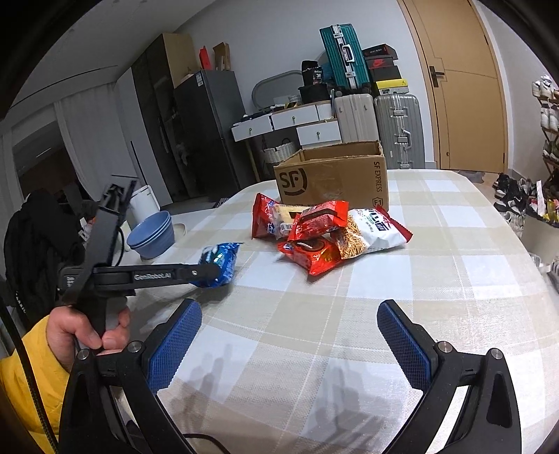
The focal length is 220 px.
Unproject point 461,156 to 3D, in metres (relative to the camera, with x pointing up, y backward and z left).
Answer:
(0.924, -1.615, -1.876)

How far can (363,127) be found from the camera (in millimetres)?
1494

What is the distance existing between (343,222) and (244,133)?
6.525ft

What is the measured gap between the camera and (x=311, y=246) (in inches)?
11.00

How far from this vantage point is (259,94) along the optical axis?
200.7 cm

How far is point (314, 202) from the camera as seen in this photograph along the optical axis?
0.41 m

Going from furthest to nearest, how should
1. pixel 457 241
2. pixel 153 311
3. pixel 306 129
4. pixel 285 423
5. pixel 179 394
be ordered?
pixel 306 129
pixel 153 311
pixel 457 241
pixel 179 394
pixel 285 423

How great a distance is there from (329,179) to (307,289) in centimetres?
20.6

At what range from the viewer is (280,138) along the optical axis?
6.492 ft

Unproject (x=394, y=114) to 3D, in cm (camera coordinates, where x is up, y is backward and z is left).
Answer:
(100.8, -132.4, -83.8)

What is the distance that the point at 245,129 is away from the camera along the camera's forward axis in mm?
1860

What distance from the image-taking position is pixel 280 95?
1.93 m

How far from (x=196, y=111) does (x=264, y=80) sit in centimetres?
84.1

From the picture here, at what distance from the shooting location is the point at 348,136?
1.59 m

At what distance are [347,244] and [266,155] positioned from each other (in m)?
1.96

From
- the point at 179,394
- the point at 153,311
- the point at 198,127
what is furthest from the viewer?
the point at 198,127

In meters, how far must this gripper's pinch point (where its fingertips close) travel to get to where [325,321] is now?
0.10

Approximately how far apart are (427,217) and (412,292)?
18.5 centimetres

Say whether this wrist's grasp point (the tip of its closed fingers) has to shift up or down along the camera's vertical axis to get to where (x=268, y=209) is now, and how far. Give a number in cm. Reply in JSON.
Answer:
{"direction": "up", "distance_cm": 9.0}

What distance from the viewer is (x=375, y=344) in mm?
173

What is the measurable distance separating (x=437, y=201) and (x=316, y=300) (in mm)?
331

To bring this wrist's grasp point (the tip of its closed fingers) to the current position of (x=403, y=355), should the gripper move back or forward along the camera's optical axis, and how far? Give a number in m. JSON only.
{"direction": "back", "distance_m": 0.054}

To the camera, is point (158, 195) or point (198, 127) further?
point (158, 195)

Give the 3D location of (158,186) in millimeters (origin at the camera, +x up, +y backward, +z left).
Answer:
(902, -2917, 2107)

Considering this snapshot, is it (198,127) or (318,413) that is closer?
(318,413)

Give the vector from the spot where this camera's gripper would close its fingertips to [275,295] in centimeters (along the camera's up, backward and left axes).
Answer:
(-3.0, -13.3, 1.7)

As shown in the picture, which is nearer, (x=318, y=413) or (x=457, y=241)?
(x=318, y=413)
